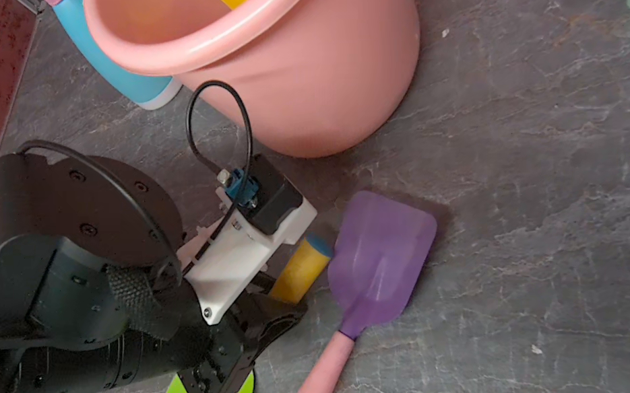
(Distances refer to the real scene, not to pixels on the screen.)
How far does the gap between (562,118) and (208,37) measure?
24.6 centimetres

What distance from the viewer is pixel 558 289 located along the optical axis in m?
0.288

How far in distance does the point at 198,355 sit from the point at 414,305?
155mm

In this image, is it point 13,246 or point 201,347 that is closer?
point 13,246

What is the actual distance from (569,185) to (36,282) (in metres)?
0.312

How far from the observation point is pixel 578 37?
34.3 cm

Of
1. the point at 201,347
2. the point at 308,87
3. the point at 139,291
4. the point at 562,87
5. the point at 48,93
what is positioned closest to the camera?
the point at 139,291

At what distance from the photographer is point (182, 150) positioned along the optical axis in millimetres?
496

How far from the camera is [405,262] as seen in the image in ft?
1.065

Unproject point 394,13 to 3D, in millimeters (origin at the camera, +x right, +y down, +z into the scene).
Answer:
(52, -112, 315)

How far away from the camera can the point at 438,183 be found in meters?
0.351

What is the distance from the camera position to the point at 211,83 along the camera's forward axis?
11.16 inches

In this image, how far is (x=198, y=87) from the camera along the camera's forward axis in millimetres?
293

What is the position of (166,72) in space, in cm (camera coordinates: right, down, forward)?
(-8.2, -6.3, 25.5)

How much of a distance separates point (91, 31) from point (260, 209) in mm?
153

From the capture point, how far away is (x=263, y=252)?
0.262 meters

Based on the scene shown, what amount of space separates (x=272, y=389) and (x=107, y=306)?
19.9 cm

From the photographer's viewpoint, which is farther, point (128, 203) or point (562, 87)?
point (562, 87)

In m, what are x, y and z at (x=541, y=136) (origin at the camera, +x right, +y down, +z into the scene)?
(0.159, -0.038, 0.329)

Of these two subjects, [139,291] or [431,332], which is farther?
[431,332]

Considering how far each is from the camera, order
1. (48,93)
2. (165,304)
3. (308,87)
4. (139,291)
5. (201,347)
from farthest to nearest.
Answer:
(48,93) > (308,87) > (201,347) > (165,304) > (139,291)

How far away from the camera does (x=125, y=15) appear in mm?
318

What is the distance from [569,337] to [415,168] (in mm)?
155
